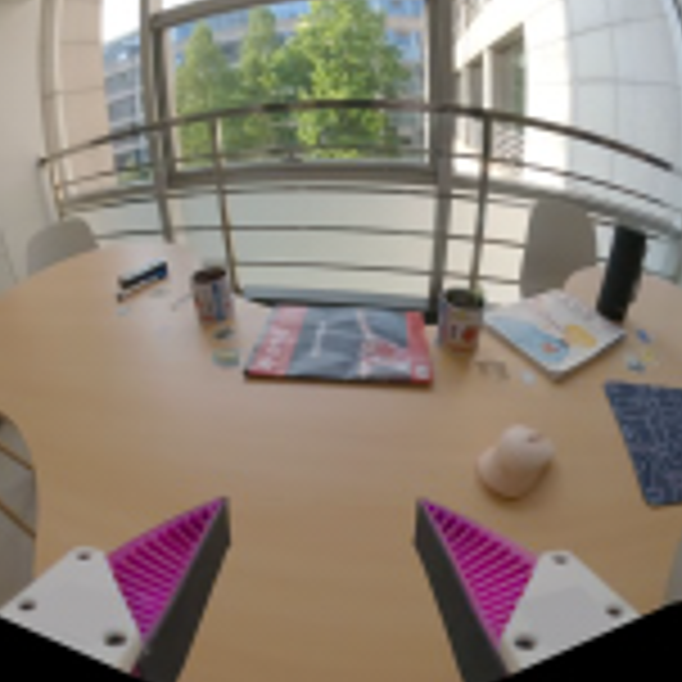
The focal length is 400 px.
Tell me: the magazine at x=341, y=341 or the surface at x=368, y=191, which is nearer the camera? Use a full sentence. Of the magazine at x=341, y=341 and the surface at x=368, y=191, the camera is closer to the magazine at x=341, y=341.
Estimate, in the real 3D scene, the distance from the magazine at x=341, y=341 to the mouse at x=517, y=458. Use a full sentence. Going straight from the magazine at x=341, y=341 to the mouse at x=517, y=458 covers 1.2 feet.
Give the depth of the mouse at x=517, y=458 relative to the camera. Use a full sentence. In camera coordinates, the mouse at x=517, y=458 has a depth of 1.3 feet.
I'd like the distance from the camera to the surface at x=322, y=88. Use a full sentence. From where the picture was taken, the surface at x=322, y=88 is about 5.3 feet away.
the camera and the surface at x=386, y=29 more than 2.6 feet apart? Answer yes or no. yes
